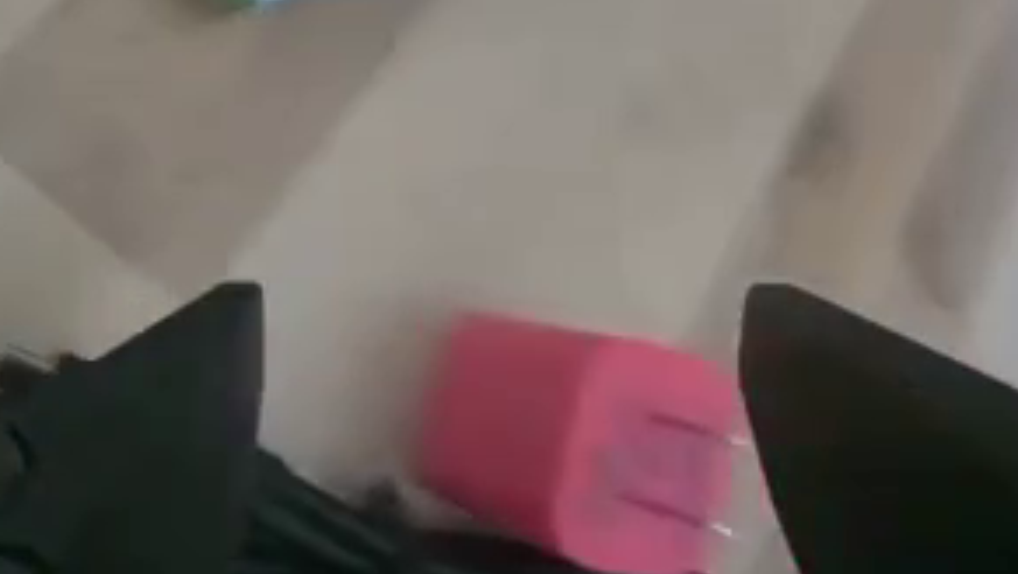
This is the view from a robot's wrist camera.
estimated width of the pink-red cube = 3.2 cm
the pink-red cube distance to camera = 16.3 cm
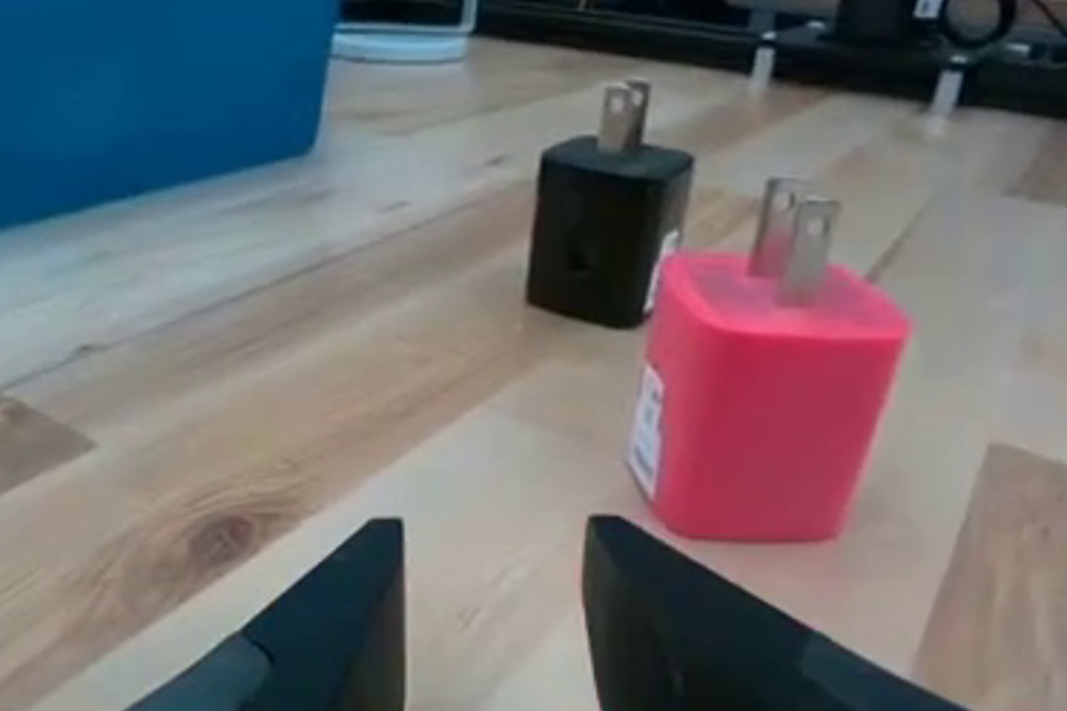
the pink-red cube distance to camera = 14.9 cm
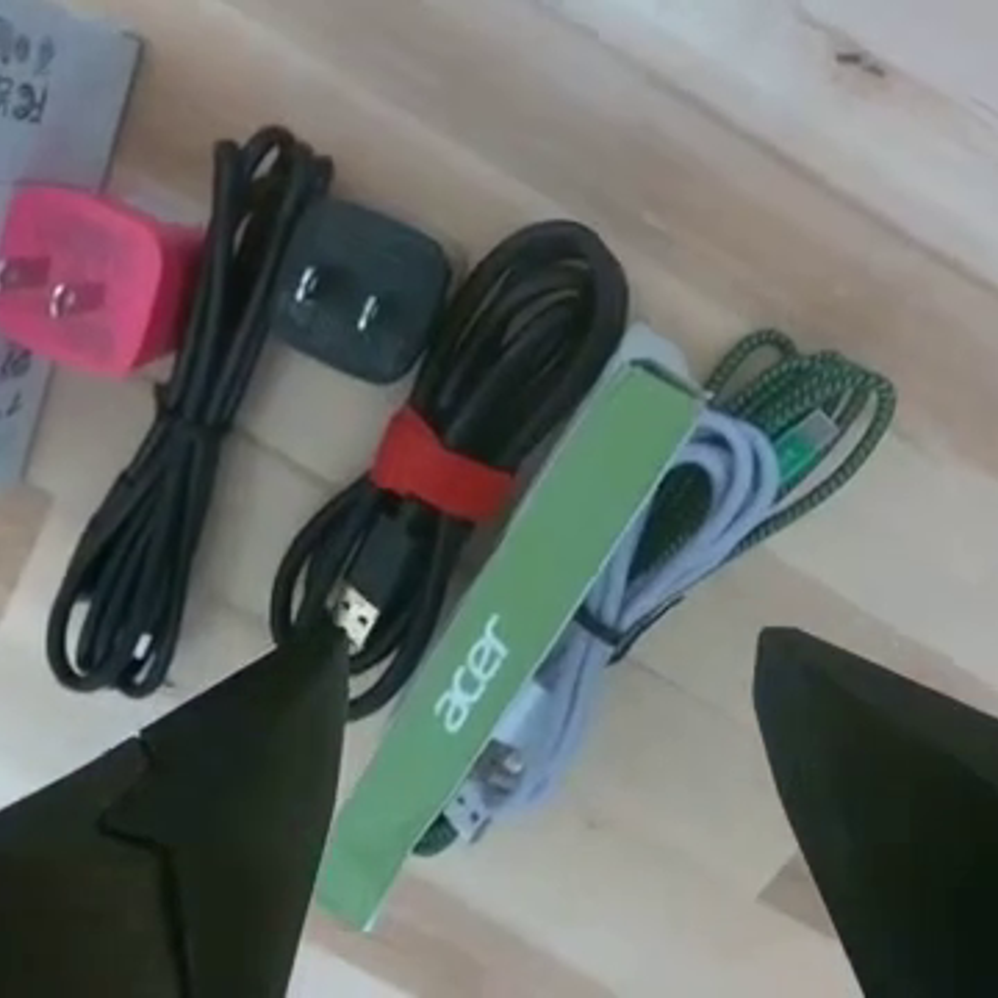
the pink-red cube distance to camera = 18.6 cm
